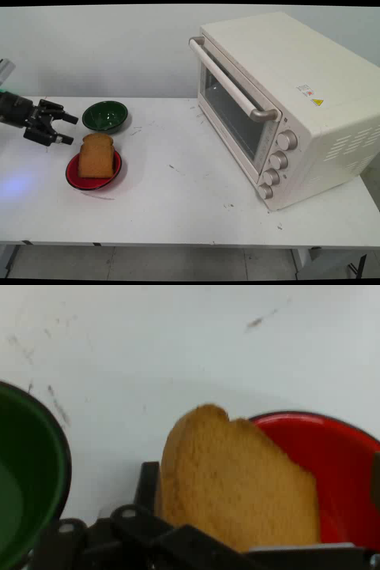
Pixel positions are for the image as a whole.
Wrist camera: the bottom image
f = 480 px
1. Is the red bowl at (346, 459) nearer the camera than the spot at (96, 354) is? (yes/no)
yes
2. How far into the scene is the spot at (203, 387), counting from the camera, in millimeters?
395
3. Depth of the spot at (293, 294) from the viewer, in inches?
18.6
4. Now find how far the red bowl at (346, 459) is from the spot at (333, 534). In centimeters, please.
5.1
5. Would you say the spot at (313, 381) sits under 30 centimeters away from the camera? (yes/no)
no
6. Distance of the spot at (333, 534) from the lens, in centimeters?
32.1
